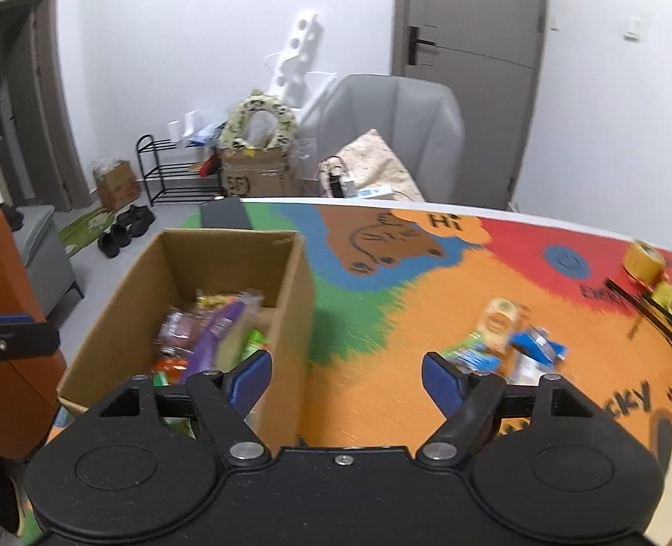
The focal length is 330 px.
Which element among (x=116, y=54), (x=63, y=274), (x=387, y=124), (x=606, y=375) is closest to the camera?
(x=606, y=375)

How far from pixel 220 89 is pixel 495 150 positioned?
1774mm

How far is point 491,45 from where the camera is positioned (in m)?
1.390

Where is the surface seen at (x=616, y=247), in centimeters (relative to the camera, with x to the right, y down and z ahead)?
(57.2, -5.5, 48.9)

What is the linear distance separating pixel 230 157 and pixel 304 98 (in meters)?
0.541

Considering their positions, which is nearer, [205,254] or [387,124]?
[205,254]

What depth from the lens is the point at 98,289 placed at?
1.473 metres

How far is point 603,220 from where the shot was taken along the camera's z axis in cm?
98.1

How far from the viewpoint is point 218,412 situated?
0.229ft

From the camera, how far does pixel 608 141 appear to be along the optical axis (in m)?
0.901

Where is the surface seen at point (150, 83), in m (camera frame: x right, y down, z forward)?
(-1.277, -1.300, 1.714)

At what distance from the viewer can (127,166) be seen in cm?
204.7

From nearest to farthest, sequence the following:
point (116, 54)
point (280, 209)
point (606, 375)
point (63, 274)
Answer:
point (606, 375) < point (280, 209) < point (63, 274) < point (116, 54)

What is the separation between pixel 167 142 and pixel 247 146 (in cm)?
77.8

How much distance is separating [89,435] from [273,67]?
1.954m

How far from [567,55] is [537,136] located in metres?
0.568

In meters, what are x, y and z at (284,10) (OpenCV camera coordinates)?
(-0.304, -1.492, 1.411)

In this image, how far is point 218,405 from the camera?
0.073 metres

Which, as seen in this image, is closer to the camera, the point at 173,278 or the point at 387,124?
the point at 173,278

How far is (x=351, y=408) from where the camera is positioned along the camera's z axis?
10.98 inches

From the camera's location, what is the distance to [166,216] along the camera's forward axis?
1.999m

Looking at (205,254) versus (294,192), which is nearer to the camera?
(205,254)

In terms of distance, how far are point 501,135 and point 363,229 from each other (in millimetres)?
1760
